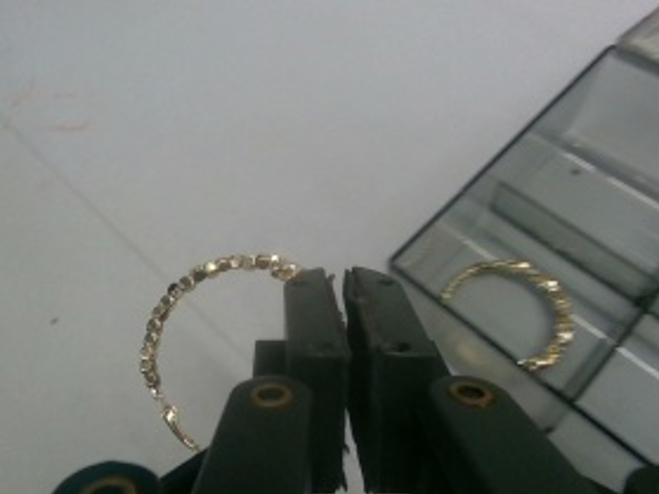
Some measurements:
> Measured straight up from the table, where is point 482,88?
0.0 cm
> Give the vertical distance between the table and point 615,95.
1.6 cm
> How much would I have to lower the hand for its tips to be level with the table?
6.9 cm
